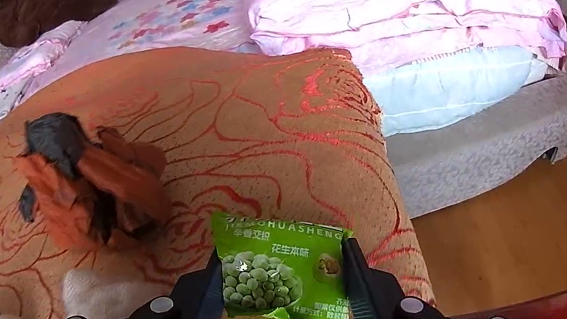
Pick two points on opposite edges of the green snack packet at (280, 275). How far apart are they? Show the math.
Real size ≈ 3.6 cm
Edges: (275, 318), (287, 221)
Size in pixels = √((287 − 275)² + (318 − 221)²) = 98 px
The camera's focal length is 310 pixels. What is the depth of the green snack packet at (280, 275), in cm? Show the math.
Distance = focal length × real size ÷ size in pixels = 310 × 3.6 ÷ 98 = 11.4 cm
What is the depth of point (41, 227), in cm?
15.5
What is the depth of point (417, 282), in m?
0.119
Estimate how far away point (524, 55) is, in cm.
53.8
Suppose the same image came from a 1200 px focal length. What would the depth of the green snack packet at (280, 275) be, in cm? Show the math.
Distance = focal length × real size ÷ size in pixels = 1200 × 3.6 ÷ 98 = 44.1 cm
